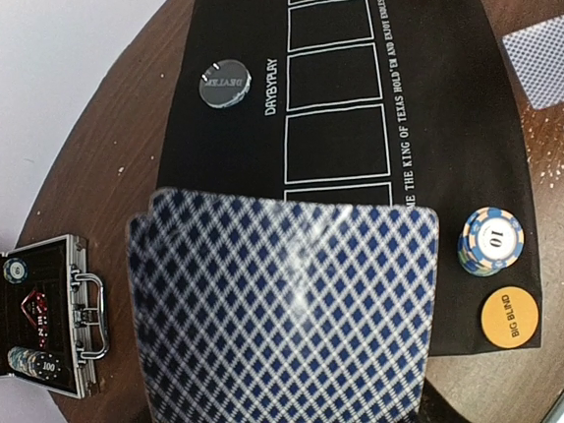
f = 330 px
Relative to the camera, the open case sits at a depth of 37 cm.
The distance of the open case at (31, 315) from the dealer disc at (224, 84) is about 44 cm.
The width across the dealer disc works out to 6 cm.
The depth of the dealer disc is 35 cm.
